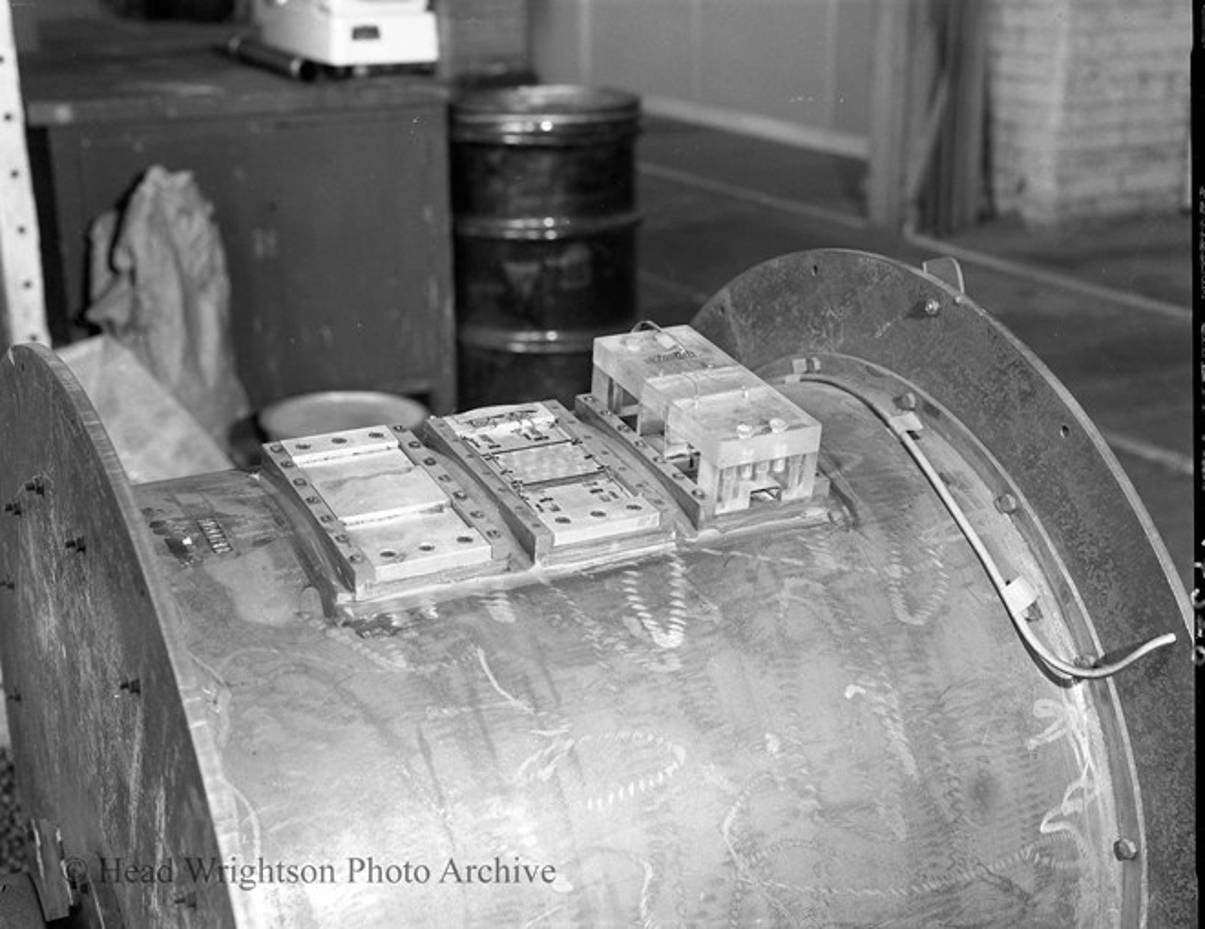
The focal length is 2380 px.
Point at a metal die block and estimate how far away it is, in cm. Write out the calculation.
Position in the image: (380, 506)
Opposite edges: (265, 446), (484, 563)
Apparent size = √((484 − 265)² + (563 − 446)²) = 248 px
True size ≈ 44.2 cm
Depth = focal length × true size / apparent size = 2380 × 44.2 / 248 = 424.2 cm
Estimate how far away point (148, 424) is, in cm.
630.9
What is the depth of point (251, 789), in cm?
395.7
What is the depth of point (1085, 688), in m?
4.261
